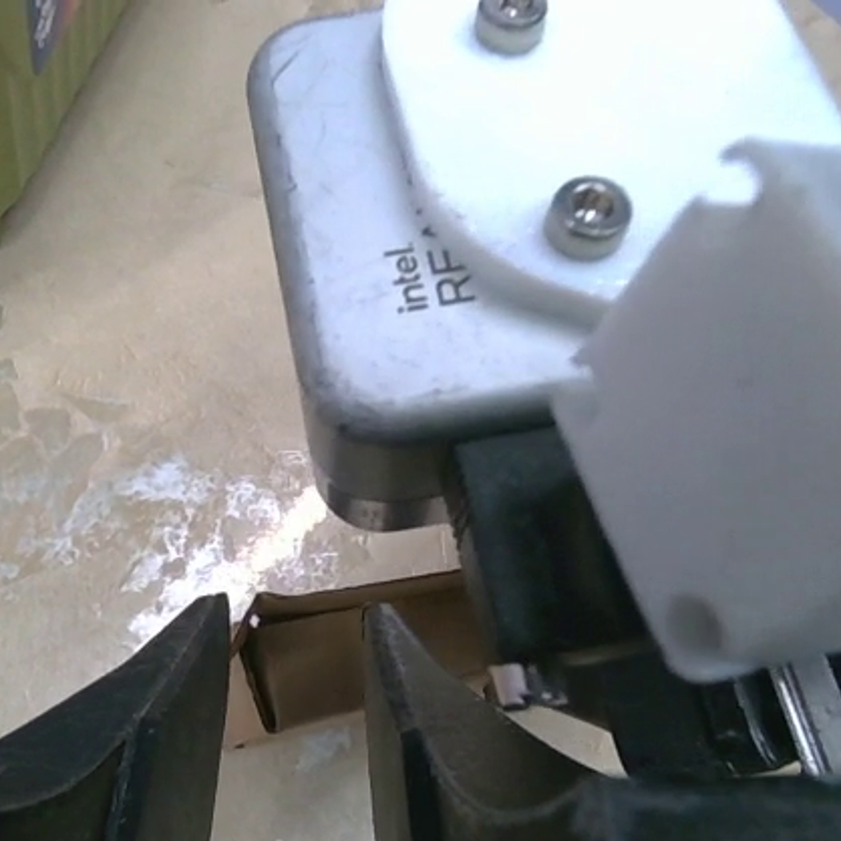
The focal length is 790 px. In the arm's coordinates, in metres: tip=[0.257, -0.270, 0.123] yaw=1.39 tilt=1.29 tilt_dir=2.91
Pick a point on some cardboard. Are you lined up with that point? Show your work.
Cardboard: pixel (296, 644)
Going straight down, the gripper lands at: (295, 618)
Error right in the image: about 0.005 m
Error up in the image: about 0.002 m
Image right, in the arm's axes = (cos(yaw), sin(yaw)) = (cos(1.39), sin(1.39)) = (0.180, 0.984)
Image up, in the arm's axes = (-sin(yaw), cos(yaw)) = (-0.984, 0.180)
Move = error right * image right + error up * image up = 0.005 * (0.180, 0.984) + 0.002 * (-0.984, 0.180) = (-0.001, 0.005) m
Target = tip + move = (0.257, -0.270) + (-0.001, 0.005) = (0.256, -0.265) m
Length of the move = sqrt((-0.001)^2 + 0.005^2) = 0.005 m
Lined up (within 0.02 m)? 0.005 < 0.02, so yes
